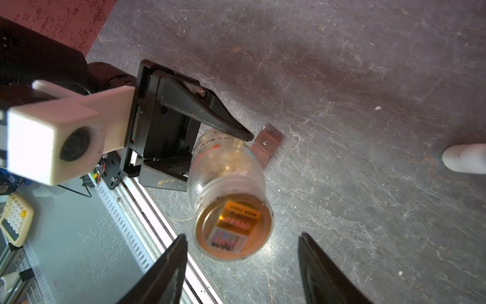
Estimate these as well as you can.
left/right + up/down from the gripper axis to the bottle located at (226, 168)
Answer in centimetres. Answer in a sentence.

In gripper coordinates, pointing the fingers straight at the bottle located at (226, 168) calls for a shift of 0.6 cm to the left and 3.6 cm up.

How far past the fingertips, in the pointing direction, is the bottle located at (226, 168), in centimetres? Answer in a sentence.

The fingertips would draw level with the bottle located at (226, 168) after a forward move of 1.7 cm.

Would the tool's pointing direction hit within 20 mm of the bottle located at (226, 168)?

No

